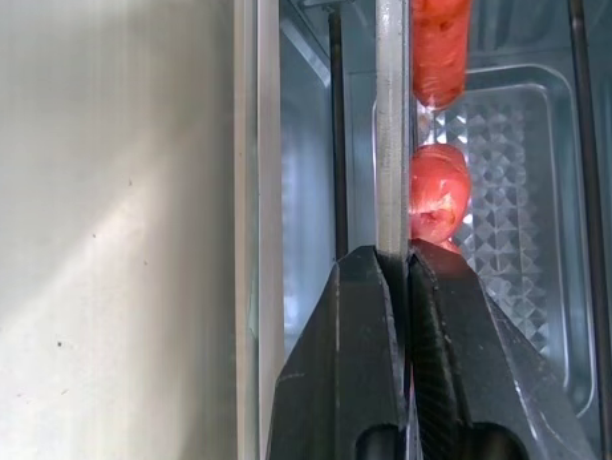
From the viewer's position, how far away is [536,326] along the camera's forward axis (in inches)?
11.43

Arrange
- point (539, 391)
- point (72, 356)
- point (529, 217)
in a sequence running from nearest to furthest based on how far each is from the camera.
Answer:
1. point (539, 391)
2. point (72, 356)
3. point (529, 217)

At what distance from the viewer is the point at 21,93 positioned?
177 mm

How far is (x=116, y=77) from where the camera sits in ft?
0.724

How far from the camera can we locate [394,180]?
0.282 feet

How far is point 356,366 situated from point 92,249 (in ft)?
0.542

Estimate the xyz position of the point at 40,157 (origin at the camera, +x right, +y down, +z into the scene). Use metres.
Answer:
(-0.092, -0.025, 0.183)

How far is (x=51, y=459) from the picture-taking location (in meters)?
0.177

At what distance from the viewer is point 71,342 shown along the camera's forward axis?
189 mm

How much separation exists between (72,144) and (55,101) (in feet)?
0.053

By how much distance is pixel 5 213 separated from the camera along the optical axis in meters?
0.168

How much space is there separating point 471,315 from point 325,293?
2.0 centimetres

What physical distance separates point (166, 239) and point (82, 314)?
5.5 centimetres

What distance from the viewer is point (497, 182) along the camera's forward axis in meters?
0.310

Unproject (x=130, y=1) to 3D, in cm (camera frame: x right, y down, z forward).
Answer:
(-7.7, -10.1, 23.1)

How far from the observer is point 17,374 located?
0.549 feet

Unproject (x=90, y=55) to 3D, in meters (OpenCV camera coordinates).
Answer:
(-0.086, -0.070, 0.210)

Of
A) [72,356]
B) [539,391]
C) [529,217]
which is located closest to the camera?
[539,391]

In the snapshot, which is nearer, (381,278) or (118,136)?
(381,278)

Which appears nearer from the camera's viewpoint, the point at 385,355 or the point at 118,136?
the point at 385,355

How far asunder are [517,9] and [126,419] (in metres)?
0.259

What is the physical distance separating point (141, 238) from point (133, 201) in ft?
0.053
